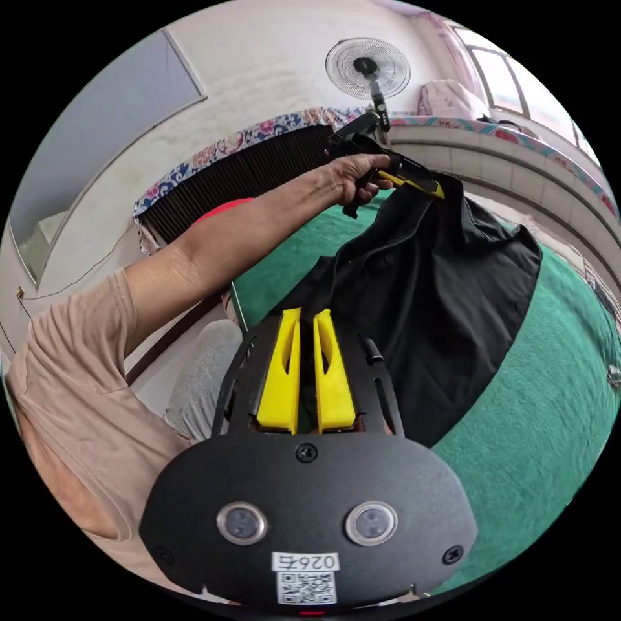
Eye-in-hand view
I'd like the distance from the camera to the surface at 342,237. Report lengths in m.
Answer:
That's 0.525 m.
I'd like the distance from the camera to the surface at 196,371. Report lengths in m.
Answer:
That's 0.343 m.
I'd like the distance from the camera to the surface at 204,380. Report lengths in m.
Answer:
That's 0.336 m.
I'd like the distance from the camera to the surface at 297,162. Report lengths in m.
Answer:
That's 0.925 m.
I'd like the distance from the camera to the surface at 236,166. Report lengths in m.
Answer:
That's 0.787 m.
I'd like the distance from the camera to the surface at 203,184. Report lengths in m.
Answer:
That's 0.760 m.
